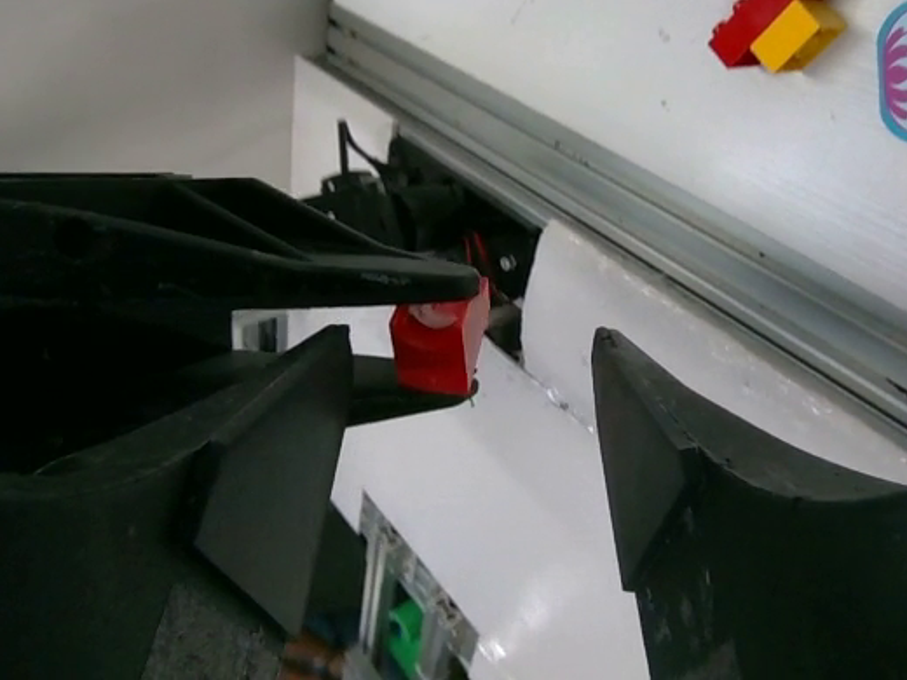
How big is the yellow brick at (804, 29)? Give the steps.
Physical size ≈ 3.9 cm
Endpoints: (767, 67), (827, 7)
Size in pixels = sqrt((827 - 767)^2 + (67 - 7)^2) = 85 px
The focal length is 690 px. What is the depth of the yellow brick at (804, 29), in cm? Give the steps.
Depth = focal length * physical size / size in pixels = 690 * 3.9 / 85 = 31.7 cm
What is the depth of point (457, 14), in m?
0.552
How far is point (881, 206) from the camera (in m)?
0.346
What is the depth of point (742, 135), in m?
0.394
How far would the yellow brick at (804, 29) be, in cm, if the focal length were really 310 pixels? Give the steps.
Depth = focal length * physical size / size in pixels = 310 * 3.9 / 85 = 14.2 cm
